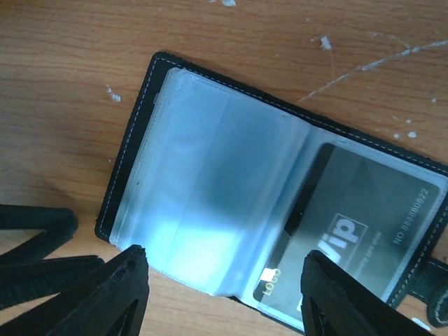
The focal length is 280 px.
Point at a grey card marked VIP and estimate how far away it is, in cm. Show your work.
Location: (364, 223)
Edges: (290, 216), (399, 266)
Size in pixels = √((399 - 290)² + (266 - 216)²) = 120 px
Physical size ≈ 5.4 cm
Distance from the camera = focal length × physical size / size in pixels = 280 × 5.4 / 120 = 12.6 cm
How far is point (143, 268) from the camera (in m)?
0.091
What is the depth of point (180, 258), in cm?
13.5
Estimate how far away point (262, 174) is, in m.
0.124
